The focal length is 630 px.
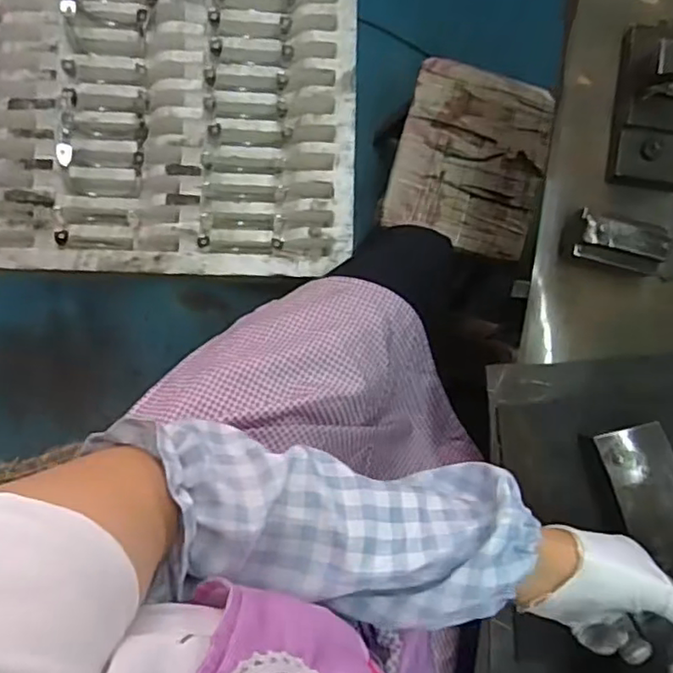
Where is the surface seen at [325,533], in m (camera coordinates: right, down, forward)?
(-0.007, 0.111, 0.356)

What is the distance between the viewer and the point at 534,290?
54.3cm

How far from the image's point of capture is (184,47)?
75.4 cm

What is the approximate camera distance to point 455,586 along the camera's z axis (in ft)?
1.167

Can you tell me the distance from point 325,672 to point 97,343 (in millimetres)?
1133

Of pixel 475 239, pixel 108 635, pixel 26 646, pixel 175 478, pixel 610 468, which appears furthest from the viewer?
pixel 475 239

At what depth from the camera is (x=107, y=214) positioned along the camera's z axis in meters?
0.760

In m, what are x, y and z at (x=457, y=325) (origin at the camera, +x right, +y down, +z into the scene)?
(0.180, -0.017, 0.941)

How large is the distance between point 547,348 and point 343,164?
1.104 feet

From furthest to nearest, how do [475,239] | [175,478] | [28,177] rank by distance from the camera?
[475,239] > [28,177] > [175,478]

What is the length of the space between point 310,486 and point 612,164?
1.248 feet

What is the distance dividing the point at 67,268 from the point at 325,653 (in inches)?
22.84

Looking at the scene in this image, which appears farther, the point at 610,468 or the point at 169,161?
the point at 169,161

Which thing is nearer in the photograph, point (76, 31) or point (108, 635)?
point (108, 635)

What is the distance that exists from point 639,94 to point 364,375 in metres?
0.327

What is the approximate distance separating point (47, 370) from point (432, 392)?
89.6 cm

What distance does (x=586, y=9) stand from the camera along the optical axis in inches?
21.28

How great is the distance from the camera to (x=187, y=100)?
2.424 feet

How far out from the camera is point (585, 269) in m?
0.537

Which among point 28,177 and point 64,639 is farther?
point 28,177

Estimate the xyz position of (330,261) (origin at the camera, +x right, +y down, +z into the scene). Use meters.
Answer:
(-0.008, -0.089, 0.743)

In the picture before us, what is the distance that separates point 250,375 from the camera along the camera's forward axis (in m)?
0.564

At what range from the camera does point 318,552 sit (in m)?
0.358
